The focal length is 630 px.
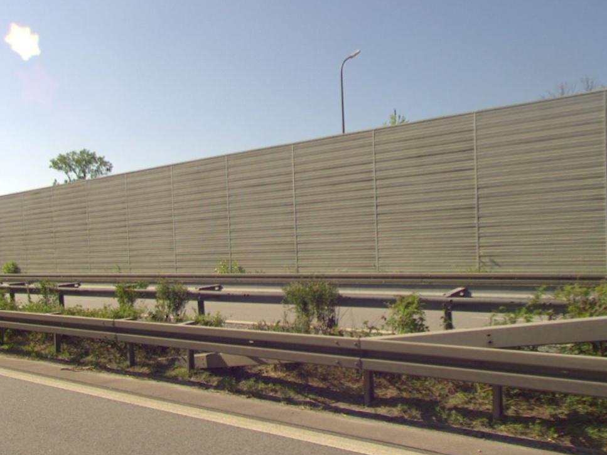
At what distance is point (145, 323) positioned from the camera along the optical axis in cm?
811

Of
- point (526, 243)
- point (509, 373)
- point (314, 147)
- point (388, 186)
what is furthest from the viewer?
point (314, 147)

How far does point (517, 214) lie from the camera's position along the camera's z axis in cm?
2190

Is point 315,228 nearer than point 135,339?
No

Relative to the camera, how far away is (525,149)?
71.5ft

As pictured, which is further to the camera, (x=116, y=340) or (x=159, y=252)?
(x=159, y=252)

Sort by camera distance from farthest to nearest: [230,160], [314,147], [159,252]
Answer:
1. [159,252]
2. [230,160]
3. [314,147]

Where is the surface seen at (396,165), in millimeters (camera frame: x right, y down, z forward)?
(3464, -2272, 24495)

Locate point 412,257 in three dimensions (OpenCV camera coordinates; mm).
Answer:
(4028, 1112, 24071)

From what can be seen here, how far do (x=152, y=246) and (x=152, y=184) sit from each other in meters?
3.25

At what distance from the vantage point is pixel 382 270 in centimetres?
2487

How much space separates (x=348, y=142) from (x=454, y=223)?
5490mm

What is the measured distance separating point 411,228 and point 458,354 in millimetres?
18821

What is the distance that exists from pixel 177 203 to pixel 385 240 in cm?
1214

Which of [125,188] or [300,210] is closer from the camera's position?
[300,210]

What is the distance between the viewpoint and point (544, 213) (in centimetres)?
2139

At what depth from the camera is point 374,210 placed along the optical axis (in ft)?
82.3

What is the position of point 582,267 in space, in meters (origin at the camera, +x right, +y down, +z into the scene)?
(8.76, 1.24, 20.78)

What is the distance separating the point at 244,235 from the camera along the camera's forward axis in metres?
29.2

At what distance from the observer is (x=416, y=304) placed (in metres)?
7.12

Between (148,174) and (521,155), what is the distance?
767 inches

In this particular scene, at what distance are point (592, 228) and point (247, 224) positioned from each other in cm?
1437

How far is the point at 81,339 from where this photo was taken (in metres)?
9.88
